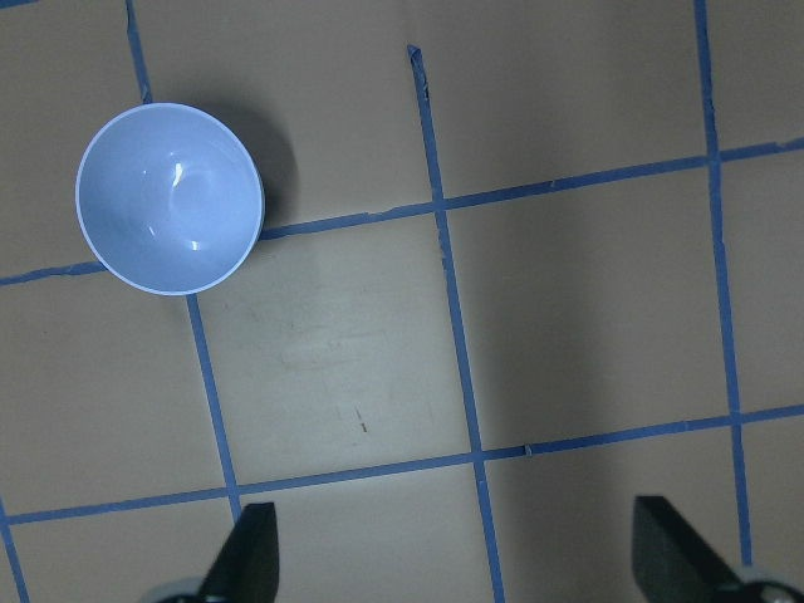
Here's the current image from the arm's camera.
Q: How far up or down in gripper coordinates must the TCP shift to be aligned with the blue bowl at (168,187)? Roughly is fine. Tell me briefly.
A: Move 12 cm up.
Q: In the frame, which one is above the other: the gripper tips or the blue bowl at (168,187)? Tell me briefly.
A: The blue bowl at (168,187) appears above the gripper tips in the frame.
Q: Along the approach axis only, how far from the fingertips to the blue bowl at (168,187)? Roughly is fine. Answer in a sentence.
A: Along where the gripper points, the separation between its tips and the blue bowl at (168,187) is 37 cm.
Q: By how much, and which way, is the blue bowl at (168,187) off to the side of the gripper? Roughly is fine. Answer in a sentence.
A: Compared with the fingertips, the blue bowl at (168,187) sits off to the side by 22 cm left.
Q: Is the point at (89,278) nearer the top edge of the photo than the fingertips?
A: Yes.
